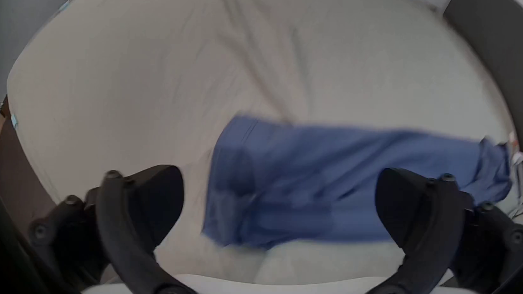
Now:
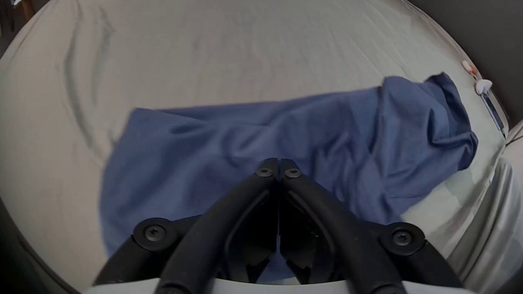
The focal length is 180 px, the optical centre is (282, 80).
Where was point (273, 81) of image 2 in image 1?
[425, 123]
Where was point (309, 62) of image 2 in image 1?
[437, 113]
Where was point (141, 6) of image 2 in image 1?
[309, 14]
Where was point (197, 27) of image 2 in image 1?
[374, 61]
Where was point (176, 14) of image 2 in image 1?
[350, 39]
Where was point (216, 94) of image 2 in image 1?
[403, 125]
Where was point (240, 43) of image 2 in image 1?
[404, 87]
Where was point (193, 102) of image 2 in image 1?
[393, 128]
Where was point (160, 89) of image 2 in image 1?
[371, 113]
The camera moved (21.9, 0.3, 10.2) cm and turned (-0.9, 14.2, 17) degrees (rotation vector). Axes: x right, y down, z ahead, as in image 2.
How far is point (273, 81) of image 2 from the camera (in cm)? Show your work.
Same point in image 1: (425, 123)
Lens distortion: too large to triangulate
Depth by eye ≈ 22.2 cm
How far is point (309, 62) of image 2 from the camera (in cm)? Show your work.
Same point in image 1: (437, 113)
Lens distortion: too large to triangulate
Depth by eye ≈ 26.1 cm
